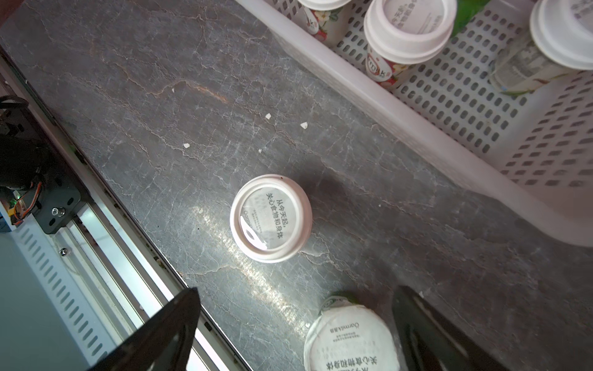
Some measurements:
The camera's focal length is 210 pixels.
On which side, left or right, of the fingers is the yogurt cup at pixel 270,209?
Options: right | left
left

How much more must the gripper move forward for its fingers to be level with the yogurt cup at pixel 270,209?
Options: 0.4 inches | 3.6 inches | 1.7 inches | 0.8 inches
3.6 inches

